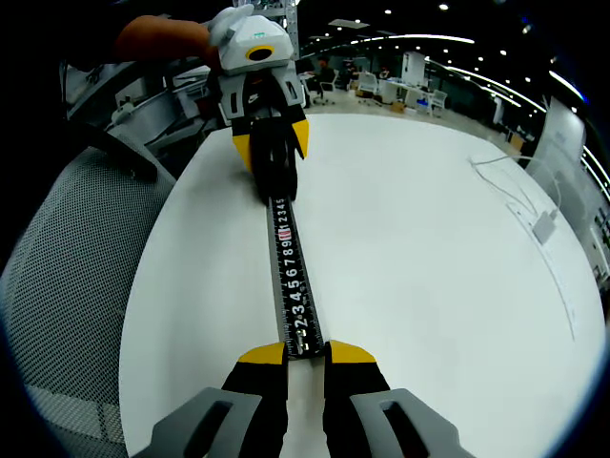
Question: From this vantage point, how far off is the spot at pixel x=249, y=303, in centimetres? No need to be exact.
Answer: 15 centimetres

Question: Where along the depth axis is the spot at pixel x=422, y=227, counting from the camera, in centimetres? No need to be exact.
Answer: 19 centimetres

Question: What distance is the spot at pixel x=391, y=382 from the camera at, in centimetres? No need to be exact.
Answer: 10 centimetres

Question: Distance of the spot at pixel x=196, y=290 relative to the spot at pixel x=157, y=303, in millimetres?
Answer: 45 millimetres

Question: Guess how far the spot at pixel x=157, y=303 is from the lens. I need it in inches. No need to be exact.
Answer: 6 inches

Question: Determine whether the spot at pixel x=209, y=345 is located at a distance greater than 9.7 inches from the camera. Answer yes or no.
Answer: no

